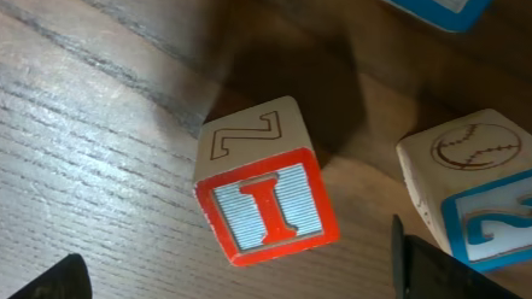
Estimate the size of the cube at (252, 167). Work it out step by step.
Actual size ≈ 4.1 cm
Edge pixels: (235, 114), (282, 255)
Apparent size = sqrt((282 - 235)^2 + (255 - 114)^2) = 149 px
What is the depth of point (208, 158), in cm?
9.9
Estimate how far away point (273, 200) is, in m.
0.095
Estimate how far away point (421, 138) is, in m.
0.116
